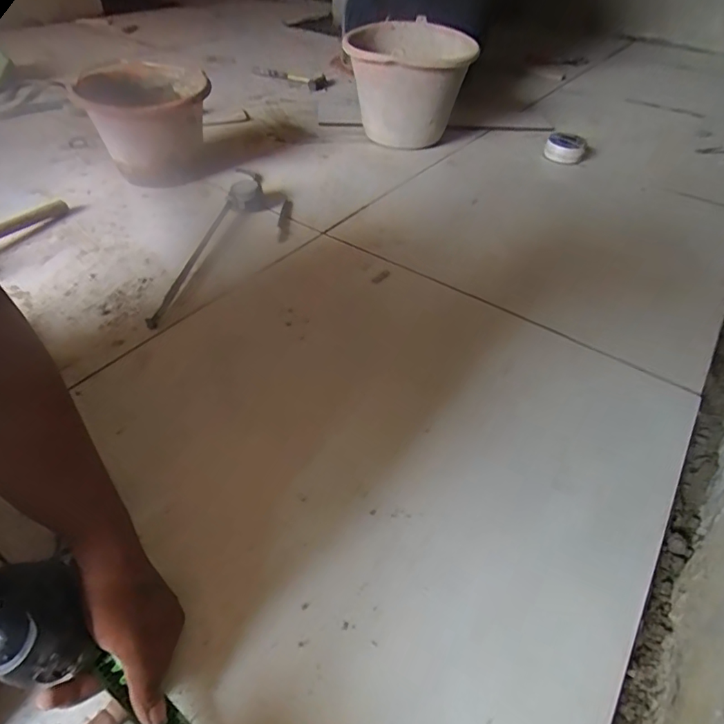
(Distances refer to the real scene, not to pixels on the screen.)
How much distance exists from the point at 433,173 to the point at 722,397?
0.746 metres

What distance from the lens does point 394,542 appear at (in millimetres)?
438

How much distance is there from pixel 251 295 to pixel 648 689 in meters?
0.631

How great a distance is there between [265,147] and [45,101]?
0.701 metres

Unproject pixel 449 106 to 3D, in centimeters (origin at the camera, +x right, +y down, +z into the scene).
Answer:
(21.0, -61.4, 114.0)

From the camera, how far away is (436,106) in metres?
1.104

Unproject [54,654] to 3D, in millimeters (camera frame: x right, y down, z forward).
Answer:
(-191, 181, 294)

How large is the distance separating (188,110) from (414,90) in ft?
1.643

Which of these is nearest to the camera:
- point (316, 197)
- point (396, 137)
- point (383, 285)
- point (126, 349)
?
point (126, 349)

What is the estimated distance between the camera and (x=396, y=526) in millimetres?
449

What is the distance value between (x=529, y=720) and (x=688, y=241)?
108.7 cm

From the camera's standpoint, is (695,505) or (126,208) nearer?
(695,505)

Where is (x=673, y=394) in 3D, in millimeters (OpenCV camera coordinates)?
(393, 41, 598)

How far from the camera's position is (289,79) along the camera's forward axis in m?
1.656

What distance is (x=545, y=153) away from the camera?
3.942 feet

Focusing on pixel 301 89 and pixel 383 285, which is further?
pixel 301 89

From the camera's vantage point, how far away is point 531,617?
399mm

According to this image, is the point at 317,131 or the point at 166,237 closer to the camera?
the point at 166,237

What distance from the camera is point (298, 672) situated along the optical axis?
36.5 centimetres

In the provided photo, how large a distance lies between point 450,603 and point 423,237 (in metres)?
0.827

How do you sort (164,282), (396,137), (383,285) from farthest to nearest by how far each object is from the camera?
(396,137) > (383,285) > (164,282)

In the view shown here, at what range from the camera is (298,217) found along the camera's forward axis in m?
0.901

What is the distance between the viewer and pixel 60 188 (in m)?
0.938
